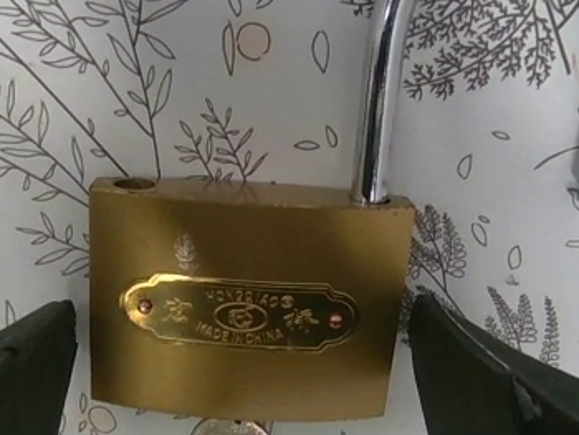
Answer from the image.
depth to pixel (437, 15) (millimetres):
133
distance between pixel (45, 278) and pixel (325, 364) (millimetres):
67
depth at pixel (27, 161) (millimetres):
140
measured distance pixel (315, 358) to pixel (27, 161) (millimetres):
76
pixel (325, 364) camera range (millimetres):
139
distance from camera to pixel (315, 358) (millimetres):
138
